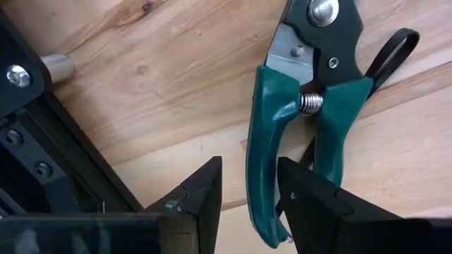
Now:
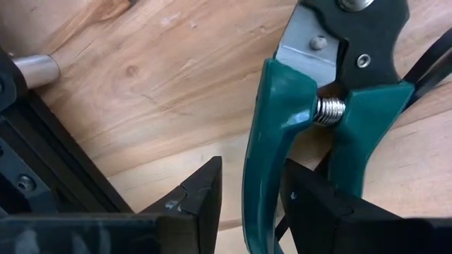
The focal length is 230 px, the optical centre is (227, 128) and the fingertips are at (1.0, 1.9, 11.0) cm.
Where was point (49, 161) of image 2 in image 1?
[64, 150]
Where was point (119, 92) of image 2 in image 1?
[130, 88]
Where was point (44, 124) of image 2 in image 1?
[58, 117]
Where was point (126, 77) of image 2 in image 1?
[137, 75]
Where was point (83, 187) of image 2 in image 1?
[94, 174]
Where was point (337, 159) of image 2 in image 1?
[320, 145]
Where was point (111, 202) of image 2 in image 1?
[117, 189]
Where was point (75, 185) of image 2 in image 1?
[86, 172]
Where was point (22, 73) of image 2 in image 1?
[48, 69]
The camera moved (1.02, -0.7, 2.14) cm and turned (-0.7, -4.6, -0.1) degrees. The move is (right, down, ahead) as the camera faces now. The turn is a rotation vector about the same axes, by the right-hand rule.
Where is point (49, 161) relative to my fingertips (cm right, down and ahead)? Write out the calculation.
Match in image 1: (64, 150)
Lens distortion: small
Corrected for the turn = (64, 150) rotated by (0.7, 4.6, 0.1) degrees = (90, 146)
Shift in x = 90 - 49 = 41 px
Pixels from centre = 90 - 227 = -137 px
Depth = (focal length * move right - pixels from centre * move ahead) / shift = (230 * 1.02 - (-137) * 2.14) / 41 = (234.6 - (-293.18)) / 41 = 527.78 / 41 = 12.9 cm
Right of the camera: about -10.2 cm
Down from the camera: about 1.9 cm
Offset = (right, down, depth) - fingertips = (-10.2, 1.9, 12.9) - (1.0, 1.9, 11.0) = (-11.2, 0.0, 1.9) cm
Between the fingers? no
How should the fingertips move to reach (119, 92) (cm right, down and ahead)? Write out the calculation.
Match in image 1: (130, 88)
Lens distortion: small
Corrected for the turn = (130, 88) rotated by (0.7, 4.6, 0.1) degrees = (151, 86)
Shift in x = 151 - 119 = 32 px
Pixels from centre = 151 - 227 = -76 px
Depth = (focal length * move right - pixels from centre * move ahead) / shift = (230 * 1.02 - (-76) * 2.14) / 32 = (234.6 - (-162.64)) / 32 = 397.24 / 32 = 12.4 cm
Right of the camera = (x - centre x) * depth / focal length = (119 - 227) * 12.4 / 230 = -5.8 cm
Down from the camera = (y - centre y) * depth / focal length = (92 - 128) * 12.4 / 230 = -1.9 cm
Offset = (right, down, depth) - fingertips = (-5.8, -1.9, 12.4) - (1.0, 1.9, 11.0) = (-6.8, -3.8, 1.4) cm
Between the fingers? no
